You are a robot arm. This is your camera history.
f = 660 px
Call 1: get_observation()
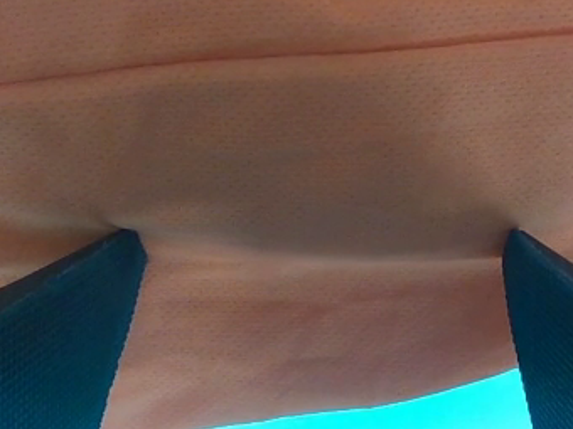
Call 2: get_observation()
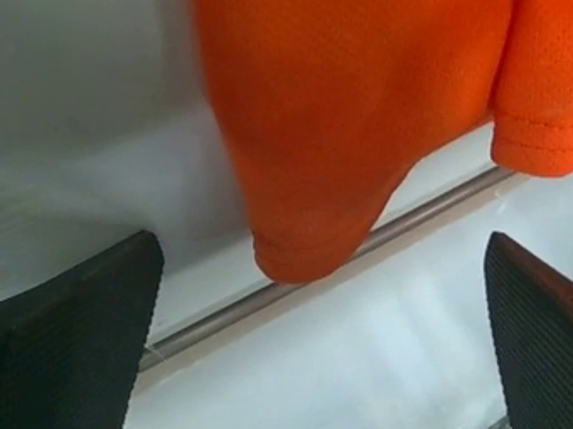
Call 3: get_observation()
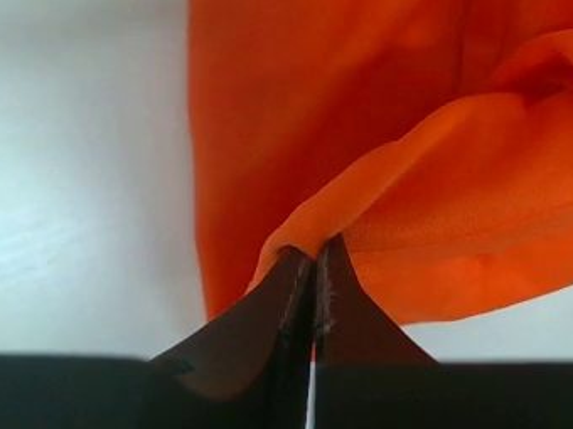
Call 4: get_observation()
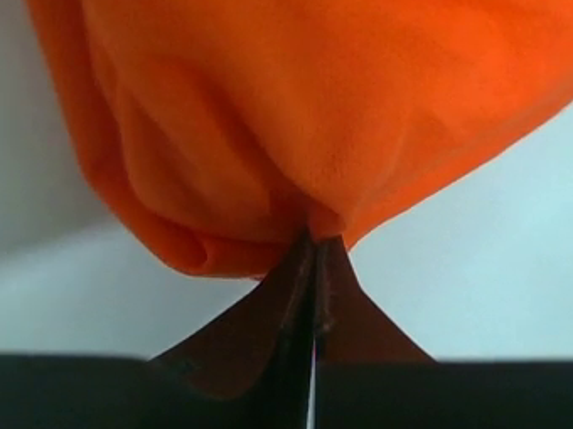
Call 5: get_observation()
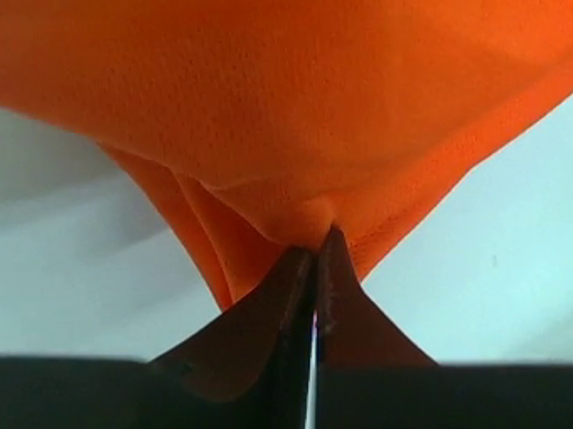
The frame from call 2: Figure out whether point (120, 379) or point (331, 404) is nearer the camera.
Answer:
Point (120, 379) is closer.
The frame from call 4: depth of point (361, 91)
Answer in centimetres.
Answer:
Looks like 11.9 centimeters.
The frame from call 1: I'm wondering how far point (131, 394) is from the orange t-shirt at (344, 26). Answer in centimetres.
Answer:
The distance is about 10.4 centimeters.
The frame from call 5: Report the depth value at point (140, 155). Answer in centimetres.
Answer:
Roughly 12.6 centimeters from the viewpoint.
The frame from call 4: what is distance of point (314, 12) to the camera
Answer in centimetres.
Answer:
It's roughly 11.1 centimeters from the lens.
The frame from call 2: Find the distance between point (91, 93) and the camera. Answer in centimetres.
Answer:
Point (91, 93) sits about 11.1 centimeters away.
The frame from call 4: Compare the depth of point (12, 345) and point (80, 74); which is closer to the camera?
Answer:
point (80, 74)
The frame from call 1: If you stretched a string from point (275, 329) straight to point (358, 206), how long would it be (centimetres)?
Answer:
About 4.0 centimeters.
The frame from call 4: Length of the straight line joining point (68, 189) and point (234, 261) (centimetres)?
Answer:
approx 3.9 centimeters
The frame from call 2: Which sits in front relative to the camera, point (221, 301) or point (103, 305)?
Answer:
Point (103, 305) is closest.
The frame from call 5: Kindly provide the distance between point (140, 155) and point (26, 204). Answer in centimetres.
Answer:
approx 3.8 centimeters
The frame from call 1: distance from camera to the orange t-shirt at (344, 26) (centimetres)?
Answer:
About 12.3 centimeters from the camera.
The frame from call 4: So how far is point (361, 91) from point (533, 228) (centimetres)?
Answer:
Roughly 15.7 centimeters.
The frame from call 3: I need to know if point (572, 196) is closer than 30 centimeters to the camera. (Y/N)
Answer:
Y.
